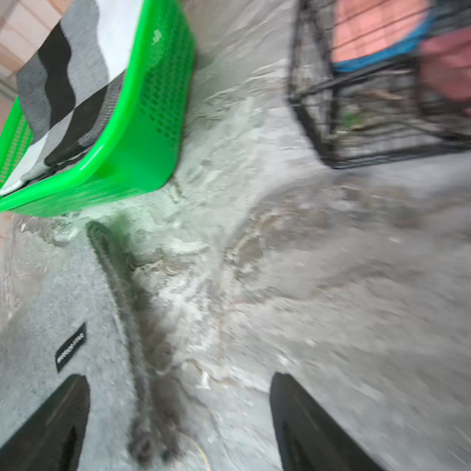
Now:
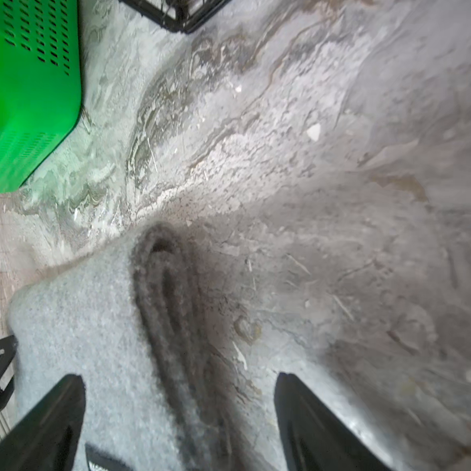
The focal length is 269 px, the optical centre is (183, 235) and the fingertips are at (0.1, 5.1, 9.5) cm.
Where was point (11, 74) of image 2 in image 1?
[134, 138]
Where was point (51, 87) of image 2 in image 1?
[158, 154]
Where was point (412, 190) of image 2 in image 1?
out of view
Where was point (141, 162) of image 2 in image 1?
[248, 257]
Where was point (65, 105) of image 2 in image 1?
[161, 171]
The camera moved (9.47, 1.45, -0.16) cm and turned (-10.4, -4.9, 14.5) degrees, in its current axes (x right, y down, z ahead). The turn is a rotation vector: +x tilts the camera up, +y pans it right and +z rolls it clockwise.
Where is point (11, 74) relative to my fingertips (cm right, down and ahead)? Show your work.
In image 1: (134, 138)
Lens distortion: small
Without the rotation = (134, 138) rotated by (10.4, 4.9, -14.5) degrees = (124, 95)
Shift in x = 124 − 11 = 113 px
Pixels from centre = 124 − 183 = -59 px
Depth = (focal length × move right − pixels from centre × move ahead) / shift = (269 × 9.47 − (-59) × (-0.16)) / 113 = (2547.43 − 9.44) / 113 = 2537.99 / 113 = 22.5 cm
Right of the camera ≈ -14.4 cm
Down from the camera ≈ -12.6 cm
Offset = (right, down, depth) − fingertips = (-14.4, -12.6, 22.5) − (0.1, 5.1, 9.5) = (-14.5, -17.7, 13.0) cm
Is that point where the fingertips would close? no
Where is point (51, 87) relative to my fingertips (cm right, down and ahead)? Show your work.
In image 1: (158, 154)
Lens distortion: small
Without the rotation = (158, 154) rotated by (10.4, 4.9, -14.5) degrees = (153, 105)
Shift in x = 153 − 51 = 102 px
Pixels from centre = 153 − 183 = -30 px
Depth = (focal length × move right − pixels from centre × move ahead) / shift = (269 × 9.47 − (-30) × (-0.16)) / 102 = (2547.43 − 4.8) / 102 = 2542.63 / 102 = 24.9 cm
Right of the camera ≈ -12.2 cm
Down from the camera ≈ -12.7 cm
Offset = (right, down, depth) − fingertips = (-12.2, -12.7, 24.9) − (0.1, 5.1, 9.5) = (-12.3, -17.8, 15.4) cm
Is that point where the fingertips would close? no
